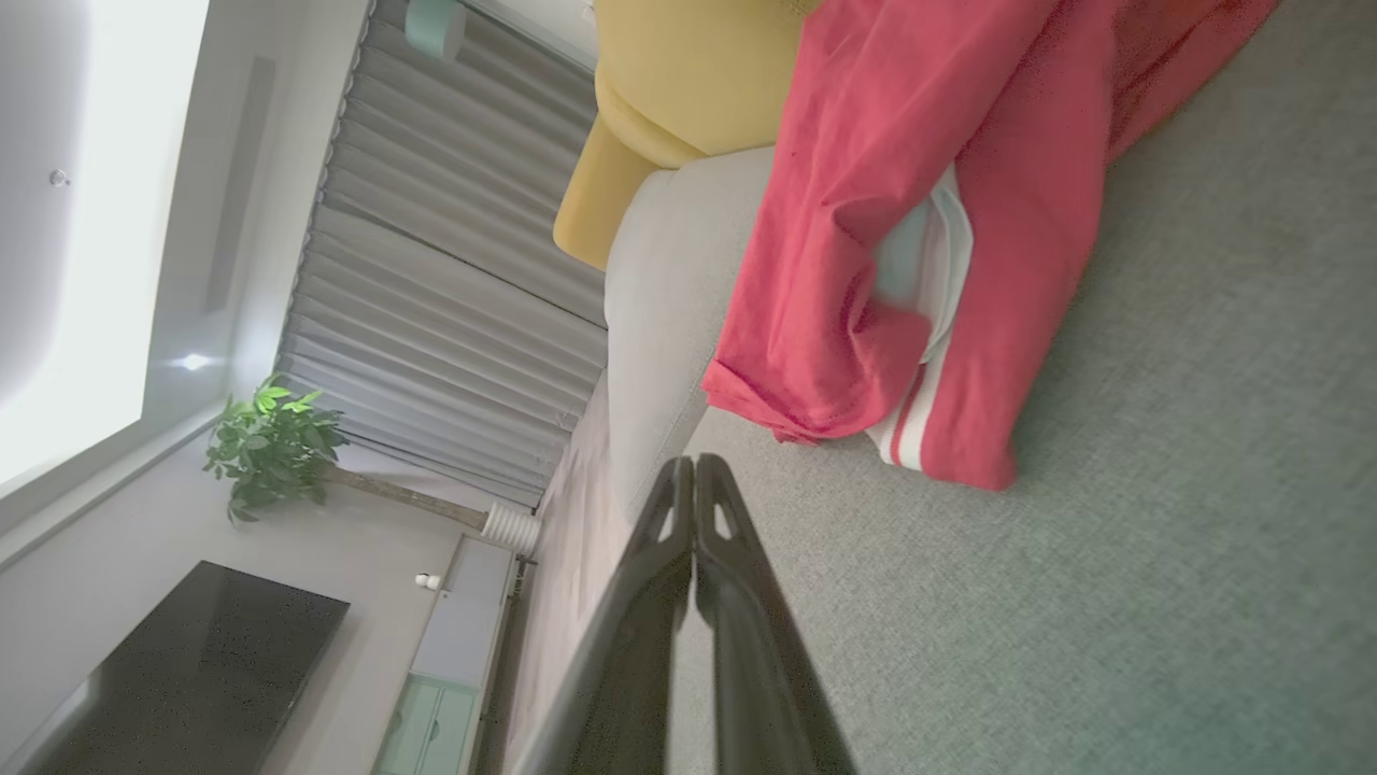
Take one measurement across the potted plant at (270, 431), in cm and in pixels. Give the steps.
Physical size ~ 71.7 cm
Opposite edges: (259, 387), (288, 501)
Apparent size = sqrt((288 - 259)**2 + (501 - 387)**2) = 118 px
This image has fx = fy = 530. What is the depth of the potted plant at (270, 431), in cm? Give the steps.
Distance = focal length * physical size / apparent size = 530 * 71.7 / 118 = 322.0 cm
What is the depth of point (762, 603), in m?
0.070
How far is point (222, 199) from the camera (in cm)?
276.1
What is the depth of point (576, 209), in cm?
275.3
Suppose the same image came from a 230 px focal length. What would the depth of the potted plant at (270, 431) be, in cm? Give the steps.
Distance = focal length * physical size / apparent size = 230 * 71.7 / 118 = 139.8 cm
